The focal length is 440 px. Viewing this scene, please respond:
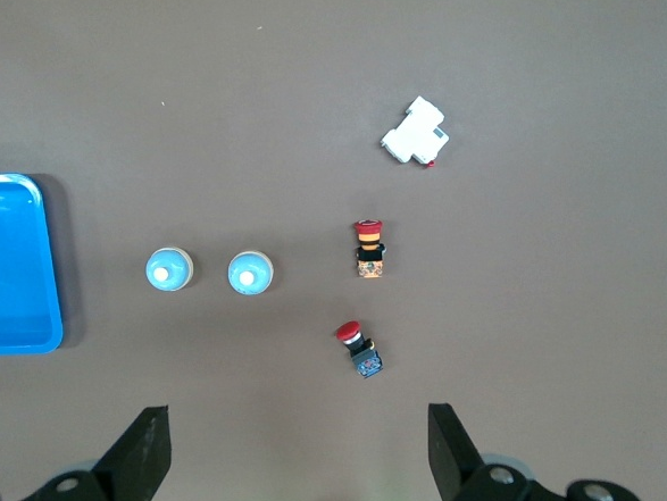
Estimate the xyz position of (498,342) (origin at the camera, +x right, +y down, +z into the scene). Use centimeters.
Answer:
(24.6, 13.7, 65.7)

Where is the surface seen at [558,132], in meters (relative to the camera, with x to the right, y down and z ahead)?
(0.307, -0.162, 0.602)

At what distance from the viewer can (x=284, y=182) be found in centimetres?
62.1

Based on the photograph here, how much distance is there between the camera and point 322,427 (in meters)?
0.687

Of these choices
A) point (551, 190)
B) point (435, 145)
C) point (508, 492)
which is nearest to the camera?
point (508, 492)

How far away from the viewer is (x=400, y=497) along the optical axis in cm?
70.7

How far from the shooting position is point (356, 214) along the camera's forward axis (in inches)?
24.68

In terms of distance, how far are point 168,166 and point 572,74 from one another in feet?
1.856

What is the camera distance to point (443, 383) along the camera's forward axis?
670mm

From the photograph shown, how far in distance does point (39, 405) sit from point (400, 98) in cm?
72.9

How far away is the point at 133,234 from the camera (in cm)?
63.8

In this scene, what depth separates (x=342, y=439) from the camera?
0.690 meters

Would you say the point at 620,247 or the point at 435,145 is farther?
the point at 620,247

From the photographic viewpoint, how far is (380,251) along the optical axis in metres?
0.608

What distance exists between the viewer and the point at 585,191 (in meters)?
0.615

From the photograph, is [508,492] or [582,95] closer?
[508,492]

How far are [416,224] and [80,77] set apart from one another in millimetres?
511

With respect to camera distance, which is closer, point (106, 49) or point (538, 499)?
point (538, 499)

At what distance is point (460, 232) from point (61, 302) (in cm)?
60.4

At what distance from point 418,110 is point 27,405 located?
74.7cm

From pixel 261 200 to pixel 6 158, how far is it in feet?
1.226

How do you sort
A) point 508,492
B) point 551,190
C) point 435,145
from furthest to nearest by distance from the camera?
point 551,190, point 435,145, point 508,492

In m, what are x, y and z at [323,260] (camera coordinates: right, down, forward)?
(-0.015, 0.015, 0.640)
